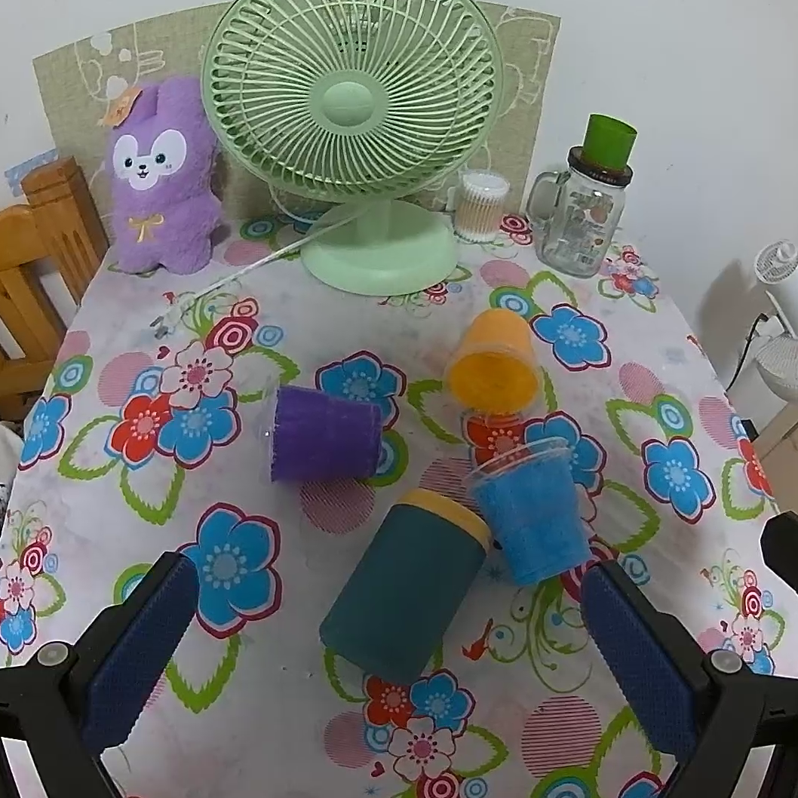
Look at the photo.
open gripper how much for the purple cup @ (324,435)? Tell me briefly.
I'd put it at 7 centimeters.
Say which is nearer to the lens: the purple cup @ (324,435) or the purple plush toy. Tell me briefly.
Should be the purple cup.
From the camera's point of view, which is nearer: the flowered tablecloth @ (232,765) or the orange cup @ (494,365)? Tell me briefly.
Closer: the flowered tablecloth
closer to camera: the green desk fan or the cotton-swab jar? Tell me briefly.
That's the green desk fan.
